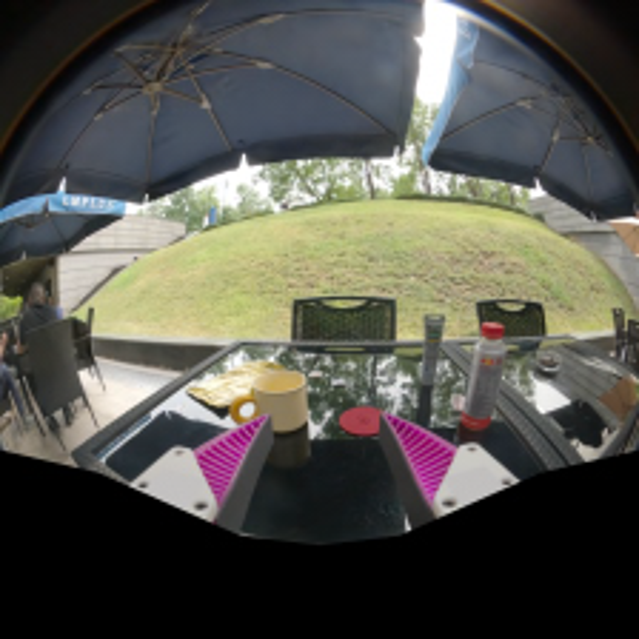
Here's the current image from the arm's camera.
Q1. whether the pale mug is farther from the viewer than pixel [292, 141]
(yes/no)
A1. no

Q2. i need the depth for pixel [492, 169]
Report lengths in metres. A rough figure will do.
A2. roughly 1.4 m

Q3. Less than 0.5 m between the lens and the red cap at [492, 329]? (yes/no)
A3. yes

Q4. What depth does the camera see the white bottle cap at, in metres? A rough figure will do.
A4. I'd need a view that shows the white bottle cap, and this one doesn't.

